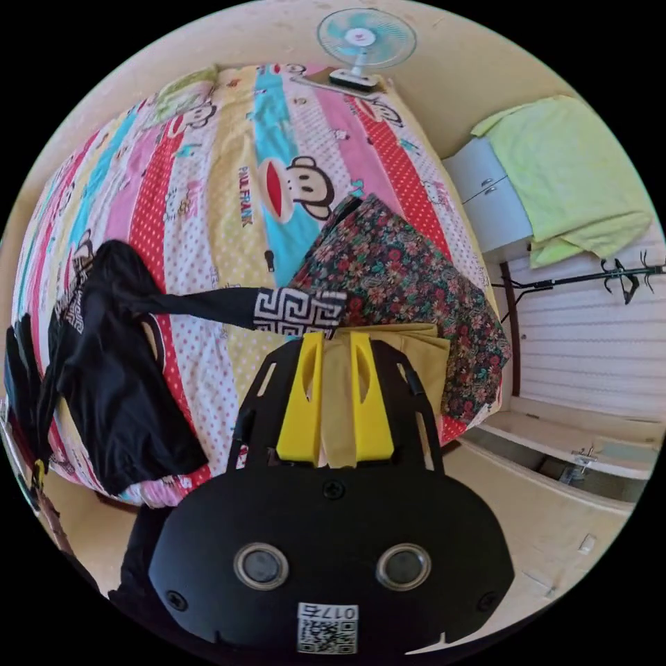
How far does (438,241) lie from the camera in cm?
36.9

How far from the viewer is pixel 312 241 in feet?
1.036

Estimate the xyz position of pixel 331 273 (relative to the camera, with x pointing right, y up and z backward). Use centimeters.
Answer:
(-0.3, 10.9, -30.8)

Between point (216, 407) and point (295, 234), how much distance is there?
0.330 m

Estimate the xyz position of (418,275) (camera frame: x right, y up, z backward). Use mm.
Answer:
(158, 119, -328)

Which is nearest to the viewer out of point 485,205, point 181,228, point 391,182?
point 181,228

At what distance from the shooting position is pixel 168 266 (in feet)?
0.845

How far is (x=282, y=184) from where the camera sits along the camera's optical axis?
0.985 feet

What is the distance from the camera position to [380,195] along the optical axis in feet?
1.134

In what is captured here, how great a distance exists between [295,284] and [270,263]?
0.057 m

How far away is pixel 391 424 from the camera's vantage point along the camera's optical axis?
0.222ft

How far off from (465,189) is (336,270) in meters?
1.473

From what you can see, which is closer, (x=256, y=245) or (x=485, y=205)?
(x=256, y=245)

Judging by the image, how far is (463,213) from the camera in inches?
15.32

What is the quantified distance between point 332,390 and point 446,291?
0.920 feet

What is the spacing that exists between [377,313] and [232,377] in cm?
26.6

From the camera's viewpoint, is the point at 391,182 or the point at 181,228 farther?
the point at 391,182

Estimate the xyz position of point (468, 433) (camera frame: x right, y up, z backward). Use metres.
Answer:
(1.030, -0.702, -1.166)

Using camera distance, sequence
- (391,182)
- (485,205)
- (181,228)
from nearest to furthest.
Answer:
1. (181,228)
2. (391,182)
3. (485,205)

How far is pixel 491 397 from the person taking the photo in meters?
0.372

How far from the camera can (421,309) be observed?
32.7cm

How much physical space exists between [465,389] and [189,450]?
1.879 feet

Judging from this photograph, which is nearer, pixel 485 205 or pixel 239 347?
pixel 239 347
